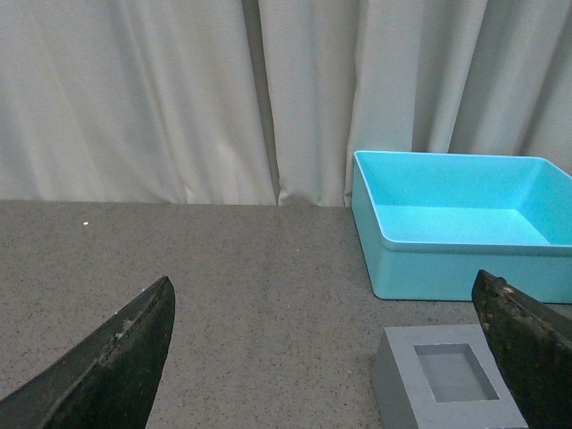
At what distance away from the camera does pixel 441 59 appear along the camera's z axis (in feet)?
1.683

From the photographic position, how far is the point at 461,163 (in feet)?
1.948

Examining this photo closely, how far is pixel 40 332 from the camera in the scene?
1.312 ft

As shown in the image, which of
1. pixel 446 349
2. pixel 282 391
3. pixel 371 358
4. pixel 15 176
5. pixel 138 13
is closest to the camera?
pixel 446 349

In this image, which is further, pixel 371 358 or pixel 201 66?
pixel 201 66

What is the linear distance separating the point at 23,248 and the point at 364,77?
554mm

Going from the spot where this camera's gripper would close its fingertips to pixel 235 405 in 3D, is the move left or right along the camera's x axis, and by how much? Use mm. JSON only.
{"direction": "left", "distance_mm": 56}

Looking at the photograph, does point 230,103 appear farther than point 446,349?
Yes

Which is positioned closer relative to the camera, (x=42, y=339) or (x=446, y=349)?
(x=446, y=349)

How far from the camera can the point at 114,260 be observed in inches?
19.87

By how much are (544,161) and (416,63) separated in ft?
0.951

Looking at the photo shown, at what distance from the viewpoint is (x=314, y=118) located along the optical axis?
54.4cm

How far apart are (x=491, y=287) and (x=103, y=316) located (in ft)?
1.430

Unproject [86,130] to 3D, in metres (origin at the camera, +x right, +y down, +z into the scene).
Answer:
(-0.311, -0.140, 0.554)

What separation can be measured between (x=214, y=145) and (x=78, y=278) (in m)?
0.281

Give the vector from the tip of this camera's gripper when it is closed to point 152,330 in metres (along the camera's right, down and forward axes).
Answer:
(-0.040, 0.005, -0.018)

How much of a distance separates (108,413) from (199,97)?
53.1 cm

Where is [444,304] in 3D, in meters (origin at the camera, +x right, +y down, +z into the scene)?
(0.202, 0.107, 0.449)

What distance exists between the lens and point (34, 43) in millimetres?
492

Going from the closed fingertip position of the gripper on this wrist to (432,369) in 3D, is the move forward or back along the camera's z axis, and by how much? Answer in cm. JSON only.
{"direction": "forward", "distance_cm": 19.8}

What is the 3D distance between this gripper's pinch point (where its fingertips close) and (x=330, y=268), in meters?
0.406

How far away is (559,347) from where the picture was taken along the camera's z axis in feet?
0.235

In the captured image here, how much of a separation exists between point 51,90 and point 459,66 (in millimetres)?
598

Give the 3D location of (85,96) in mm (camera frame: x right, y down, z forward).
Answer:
(-295, -181, 522)

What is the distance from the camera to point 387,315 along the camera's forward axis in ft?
1.417

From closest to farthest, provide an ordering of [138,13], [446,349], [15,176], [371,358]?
[446,349]
[371,358]
[138,13]
[15,176]

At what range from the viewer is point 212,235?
560 millimetres
